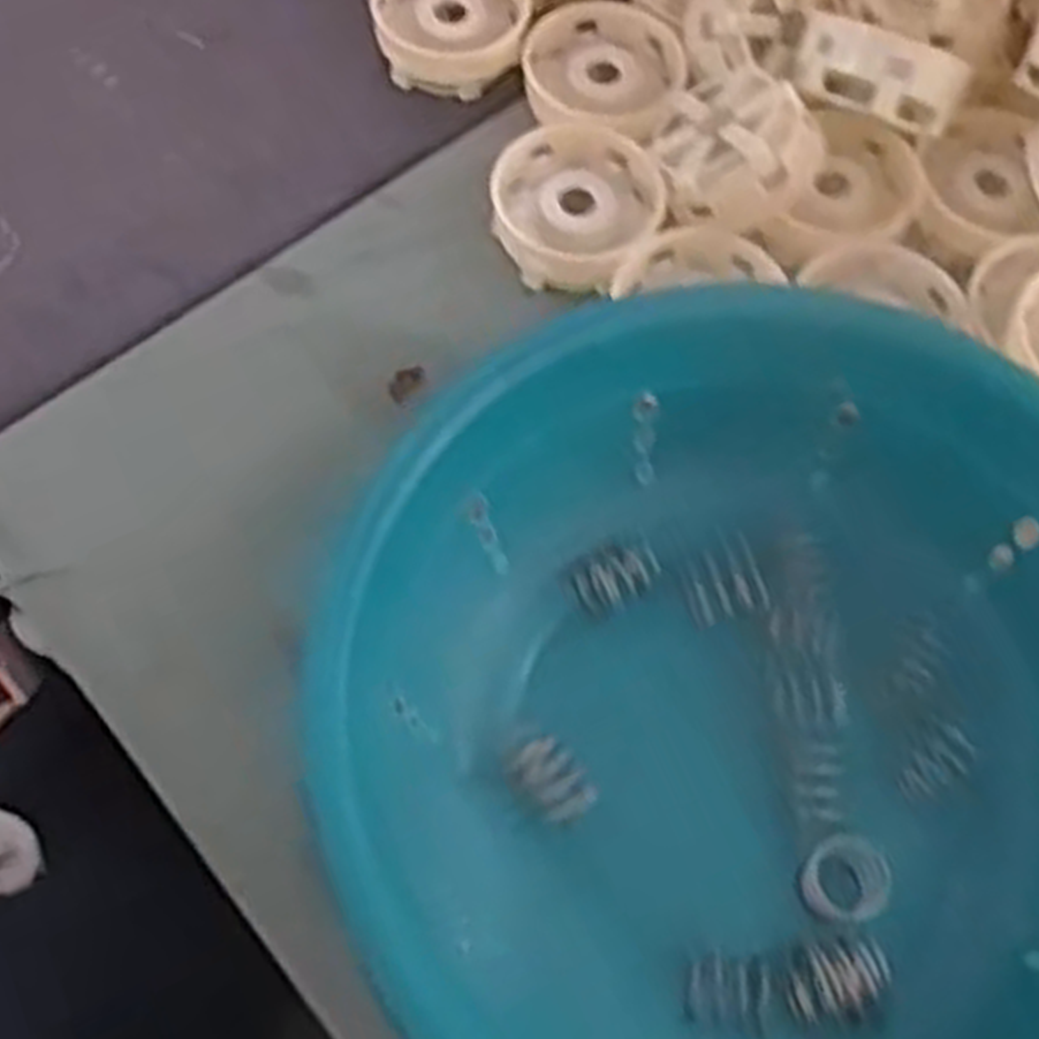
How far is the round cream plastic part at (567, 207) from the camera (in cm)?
52.7
